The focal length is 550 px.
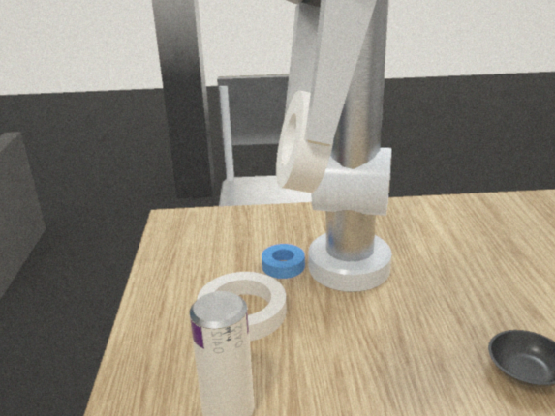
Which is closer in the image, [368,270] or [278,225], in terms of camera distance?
[368,270]

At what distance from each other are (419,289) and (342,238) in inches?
4.98

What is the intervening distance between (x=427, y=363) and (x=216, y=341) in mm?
262

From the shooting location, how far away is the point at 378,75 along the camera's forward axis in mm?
644

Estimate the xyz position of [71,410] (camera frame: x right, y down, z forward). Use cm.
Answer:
(-63.8, 62.8, 172.4)

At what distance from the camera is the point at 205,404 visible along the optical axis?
1.773ft

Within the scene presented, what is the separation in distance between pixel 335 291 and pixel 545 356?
0.261 m

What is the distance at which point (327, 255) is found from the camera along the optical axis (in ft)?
2.488

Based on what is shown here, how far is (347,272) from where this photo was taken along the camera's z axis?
0.726 m

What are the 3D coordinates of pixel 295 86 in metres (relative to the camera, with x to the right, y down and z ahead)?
(0.012, -0.079, 0.359)

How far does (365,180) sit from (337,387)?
24.5 centimetres

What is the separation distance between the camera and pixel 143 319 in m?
0.705

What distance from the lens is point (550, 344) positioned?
61.3 cm

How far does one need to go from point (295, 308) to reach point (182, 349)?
15.4cm

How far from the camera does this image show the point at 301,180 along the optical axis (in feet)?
1.044

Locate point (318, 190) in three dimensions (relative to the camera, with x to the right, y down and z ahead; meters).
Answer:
(0.051, -0.022, 0.693)

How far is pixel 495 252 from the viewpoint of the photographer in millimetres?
815

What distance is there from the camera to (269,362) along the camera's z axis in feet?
2.068

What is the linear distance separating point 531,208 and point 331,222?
41.0 centimetres
